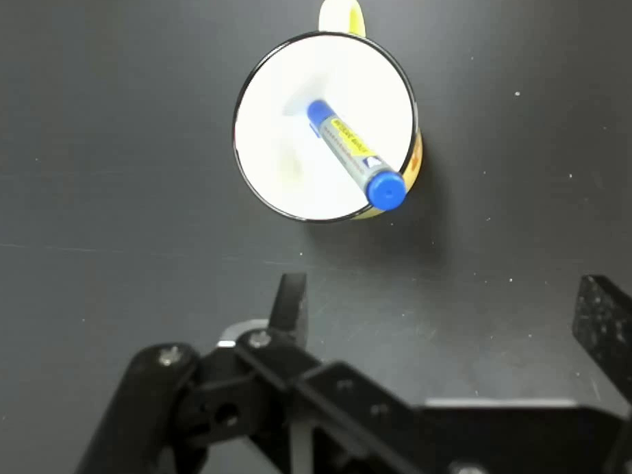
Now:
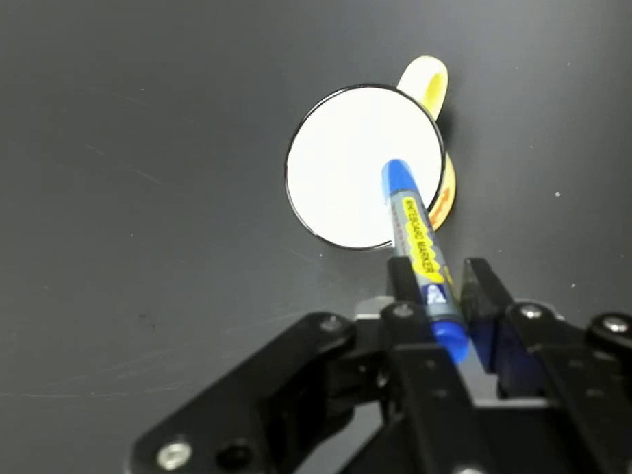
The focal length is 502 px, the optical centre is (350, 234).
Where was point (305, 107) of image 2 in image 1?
[226, 109]
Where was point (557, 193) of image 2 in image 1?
[518, 93]
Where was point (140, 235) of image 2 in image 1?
[94, 317]
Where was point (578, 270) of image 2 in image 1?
[571, 160]
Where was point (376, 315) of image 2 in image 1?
on the gripper
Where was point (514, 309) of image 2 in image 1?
on the gripper
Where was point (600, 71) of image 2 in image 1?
out of view
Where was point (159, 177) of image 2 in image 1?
[92, 246]
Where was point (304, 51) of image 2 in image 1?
[202, 52]
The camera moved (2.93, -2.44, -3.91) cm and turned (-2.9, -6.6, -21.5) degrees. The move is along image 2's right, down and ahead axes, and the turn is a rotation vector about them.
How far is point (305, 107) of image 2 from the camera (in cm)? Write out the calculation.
In image 1: (226, 109)
Lens distortion: small
With the camera's turn undone = (226, 109) rotated by (2.9, 6.6, 21.5) degrees = (342, 58)
Disparity in y = 58 - 107 = -49 px
Pixels from centre = 58 - 234 = -176 px
Depth = (focal length * move down - pixels from centre * move ahead) / disparity = (502 * (-2.44) - (-176) * (-3.91)) / (-49) = (-1224.88 - 688.16) / (-49) = -1913.04 / (-49) = 39.0 cm
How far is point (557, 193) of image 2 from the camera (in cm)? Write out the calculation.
In image 1: (518, 93)
Lens distortion: small
With the camera's turn undone = (518, 93) rotated by (2.9, 6.6, 21.5) degrees = (635, 145)
Disparity in x = 635 - 557 = 78 px
Pixels from centre = 635 - 350 = 285 px
Depth = (focal length * move right - pixels from centre * move ahead) / disparity = (502 * 2.93 - 285 * (-3.91)) / 78 = (1470.86 - (-1114.35)) / 78 = 2585.21 / 78 = 33.1 cm
